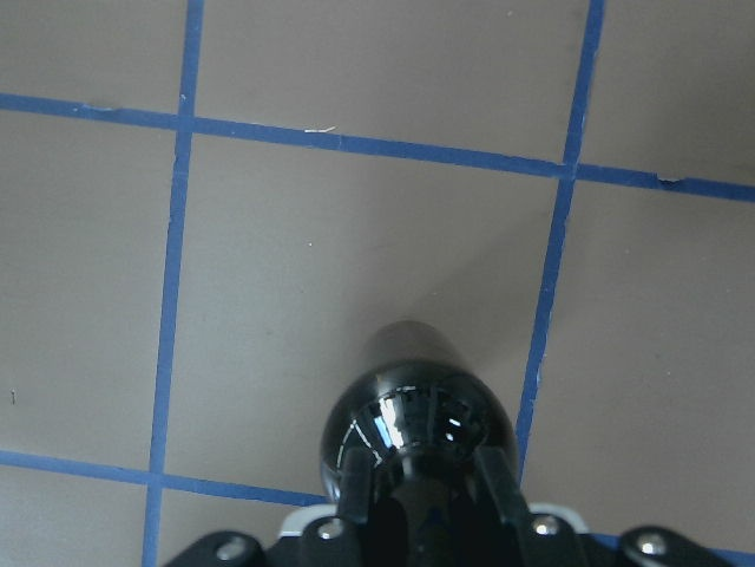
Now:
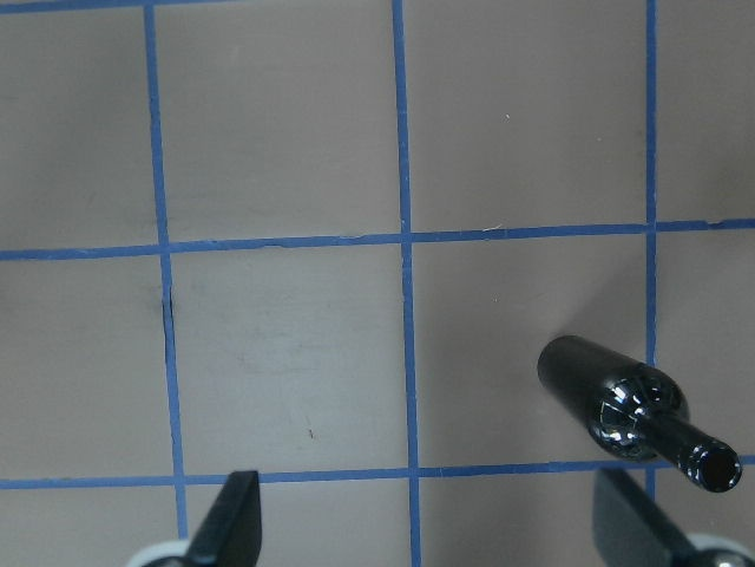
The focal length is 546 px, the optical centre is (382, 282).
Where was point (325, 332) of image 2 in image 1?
[45, 250]
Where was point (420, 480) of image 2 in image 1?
[164, 491]
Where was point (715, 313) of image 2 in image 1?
[644, 321]
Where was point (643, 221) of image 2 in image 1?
[558, 159]
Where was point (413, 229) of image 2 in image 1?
[197, 112]
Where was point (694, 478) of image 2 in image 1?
out of view
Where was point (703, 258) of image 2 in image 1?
[642, 232]
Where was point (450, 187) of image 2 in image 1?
[262, 52]
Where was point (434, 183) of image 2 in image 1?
[239, 42]
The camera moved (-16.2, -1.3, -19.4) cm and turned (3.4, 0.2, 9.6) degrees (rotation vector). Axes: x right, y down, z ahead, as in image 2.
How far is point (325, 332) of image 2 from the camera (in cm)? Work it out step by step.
Same point in image 1: (45, 250)
Lens distortion: small
With the camera's turn undone = (45, 250) rotated by (-3.4, -0.2, -9.6) degrees = (44, 339)
Disparity in x = 44 - 325 = -281 px
Pixels from centre = 44 - 382 = -338 px
Depth = (focal length × move right - pixels from centre × move ahead) / disparity = (546 × (-16.2) - (-338) × (-19.4)) / (-281) = (-8845.2 - 6557.2) / (-281) = -15402.4 / (-281) = 54.8 cm
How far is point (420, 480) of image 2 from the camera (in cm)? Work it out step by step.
Same point in image 1: (164, 491)
Lens distortion: small
With the camera's turn undone = (164, 491) rotated by (-3.4, -0.2, -9.6) degrees = (198, 564)
Disparity in x = 198 - 420 = -222 px
Pixels from centre = 198 - 382 = -184 px
Depth = (focal length × move right - pixels from centre × move ahead) / disparity = (546 × (-16.2) - (-184) × (-19.4)) / (-222) = (-8845.2 - 3569.6) / (-222) = -12414.8 / (-222) = 55.9 cm
